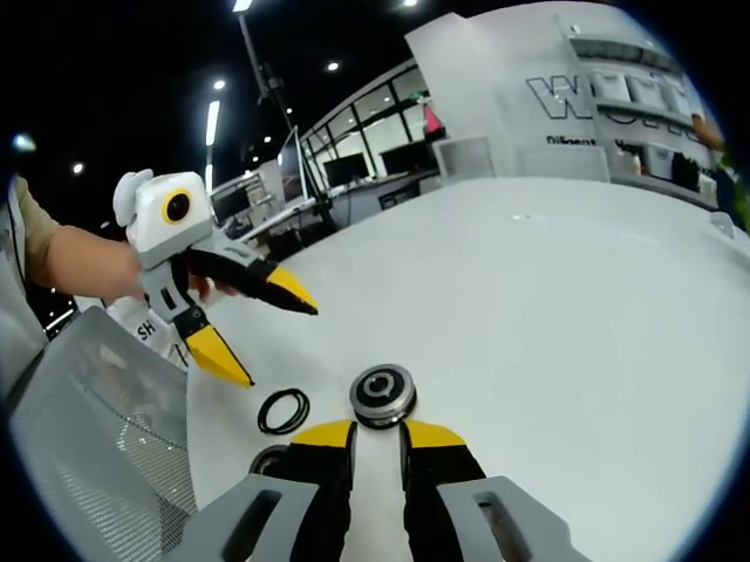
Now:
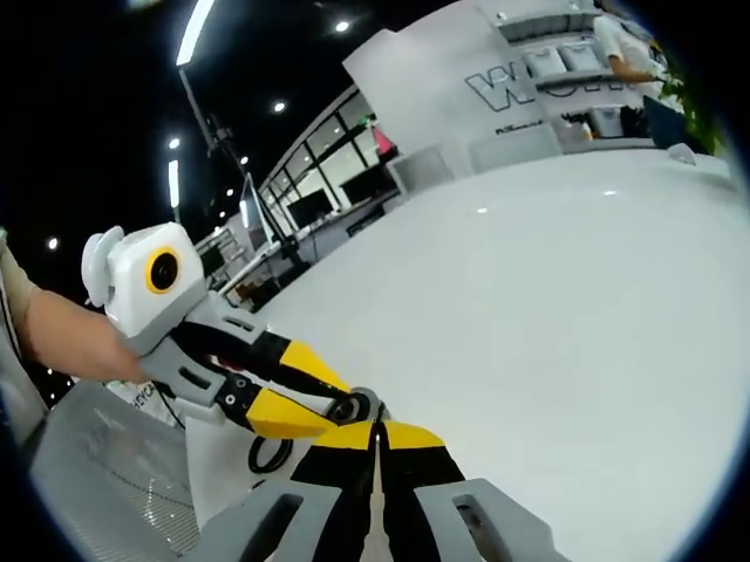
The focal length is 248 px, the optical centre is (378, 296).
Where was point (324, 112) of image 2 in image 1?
[377, 80]
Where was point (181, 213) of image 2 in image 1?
[214, 152]
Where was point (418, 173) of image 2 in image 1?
[462, 160]
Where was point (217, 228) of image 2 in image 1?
[247, 172]
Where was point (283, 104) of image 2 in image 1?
[337, 65]
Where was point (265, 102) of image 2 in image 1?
[320, 59]
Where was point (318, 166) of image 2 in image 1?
[361, 130]
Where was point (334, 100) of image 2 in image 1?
[390, 70]
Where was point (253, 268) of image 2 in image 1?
[283, 220]
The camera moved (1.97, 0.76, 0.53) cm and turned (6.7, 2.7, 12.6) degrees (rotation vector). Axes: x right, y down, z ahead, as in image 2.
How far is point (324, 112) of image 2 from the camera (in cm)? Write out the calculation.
In image 1: (377, 80)
Lens distortion: too large to triangulate
Estimated depth ≈ 271.6 cm
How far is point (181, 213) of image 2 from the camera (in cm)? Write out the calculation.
In image 1: (214, 152)
Lens distortion: too large to triangulate
Estimated depth ≈ 289.3 cm
